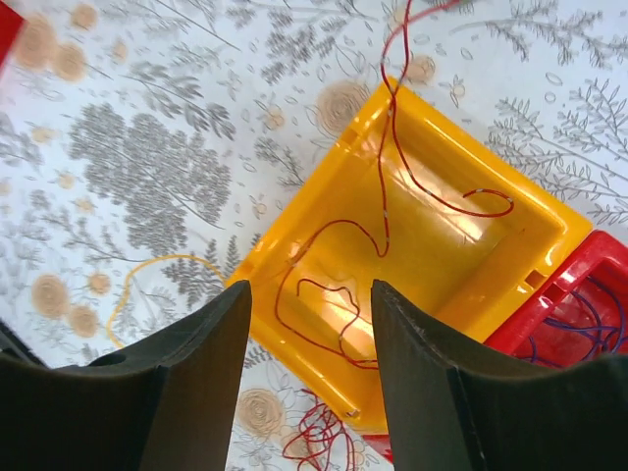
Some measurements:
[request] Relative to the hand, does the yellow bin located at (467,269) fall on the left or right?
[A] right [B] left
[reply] A
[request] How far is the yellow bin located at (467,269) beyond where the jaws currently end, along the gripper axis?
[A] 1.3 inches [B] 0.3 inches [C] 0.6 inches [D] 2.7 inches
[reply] D
